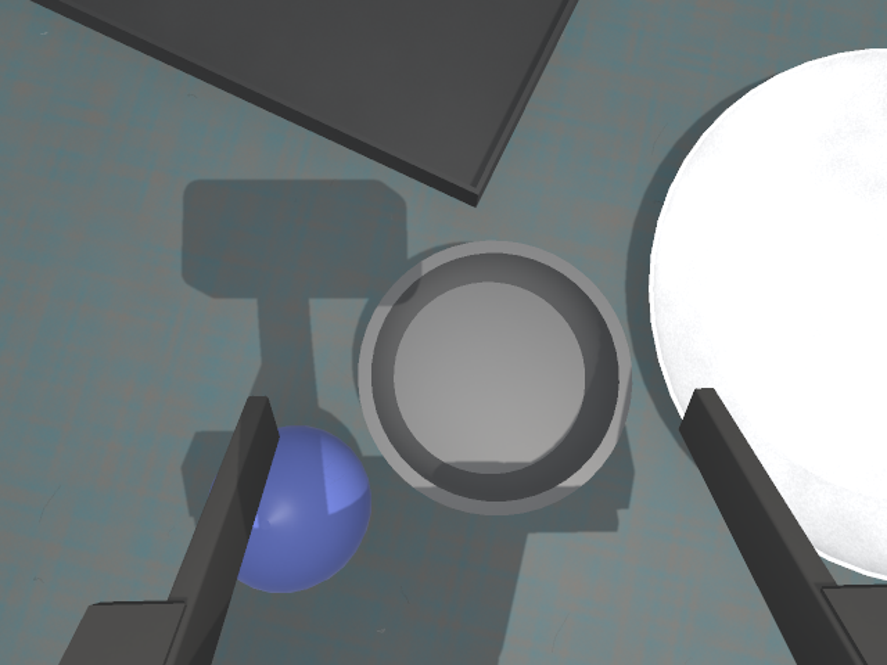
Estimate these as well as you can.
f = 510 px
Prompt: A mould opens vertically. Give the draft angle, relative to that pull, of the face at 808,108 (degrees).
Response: around 69 deg

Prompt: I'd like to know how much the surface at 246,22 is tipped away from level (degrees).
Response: around 0 deg

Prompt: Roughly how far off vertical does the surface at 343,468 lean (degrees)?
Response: around 26 deg

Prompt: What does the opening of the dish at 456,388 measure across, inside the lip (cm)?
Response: around 7cm

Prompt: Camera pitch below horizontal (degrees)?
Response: around 83 deg

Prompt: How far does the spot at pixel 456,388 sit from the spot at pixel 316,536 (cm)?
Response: around 6cm

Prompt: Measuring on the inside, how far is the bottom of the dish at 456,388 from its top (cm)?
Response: around 2cm

